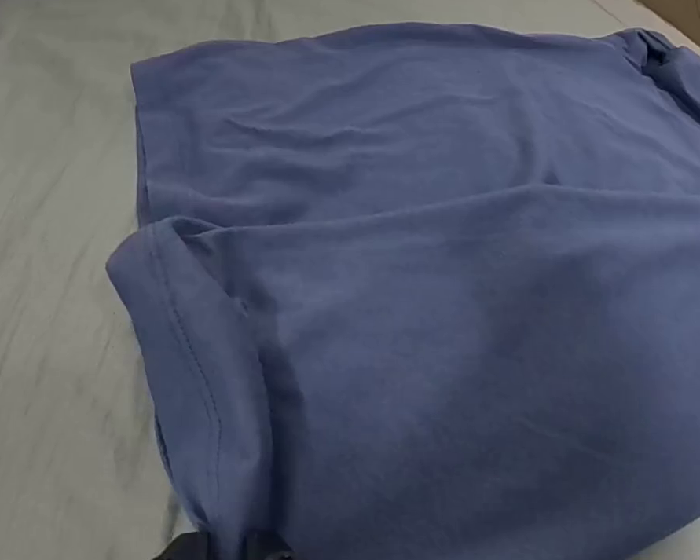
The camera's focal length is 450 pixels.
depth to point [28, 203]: 19 cm.
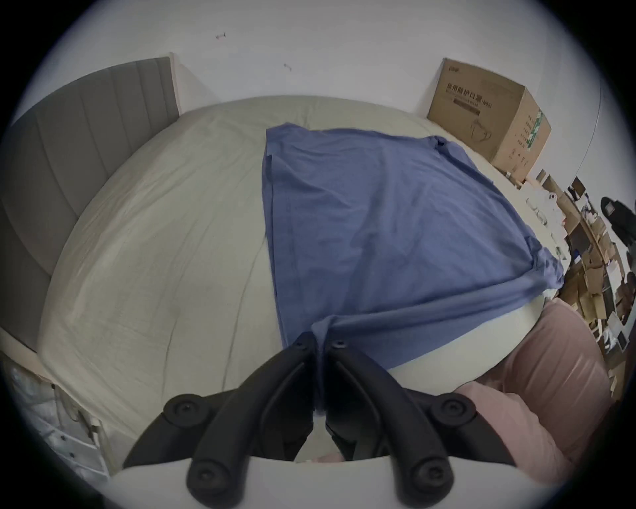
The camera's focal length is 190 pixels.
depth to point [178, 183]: 23 cm.
